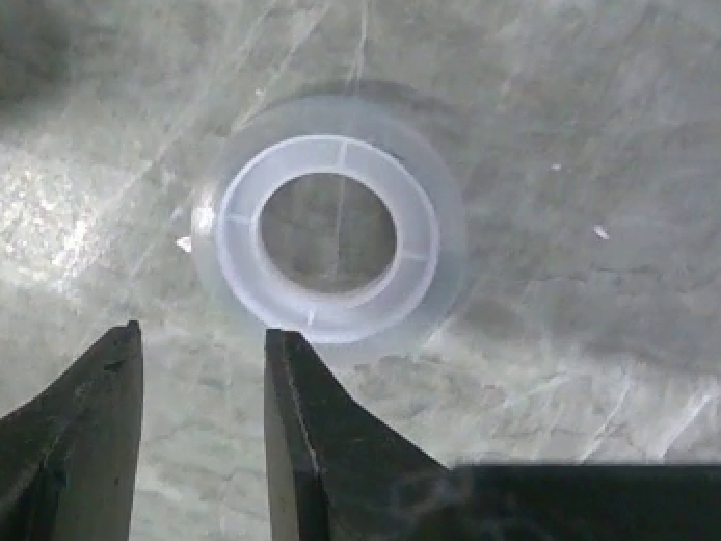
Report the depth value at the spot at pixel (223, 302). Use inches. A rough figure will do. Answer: 7 in
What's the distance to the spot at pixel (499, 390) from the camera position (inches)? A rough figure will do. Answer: 7 in
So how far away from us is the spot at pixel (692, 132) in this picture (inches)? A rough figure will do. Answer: 6 in
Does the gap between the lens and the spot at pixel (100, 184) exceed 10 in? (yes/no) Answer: no
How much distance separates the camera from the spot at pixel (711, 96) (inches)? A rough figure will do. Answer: 6 in
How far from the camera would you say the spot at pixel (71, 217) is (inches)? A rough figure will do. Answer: 7 in
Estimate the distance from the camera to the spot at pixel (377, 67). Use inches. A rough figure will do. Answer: 6 in
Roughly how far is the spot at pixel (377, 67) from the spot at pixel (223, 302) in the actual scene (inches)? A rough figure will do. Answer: 2 in
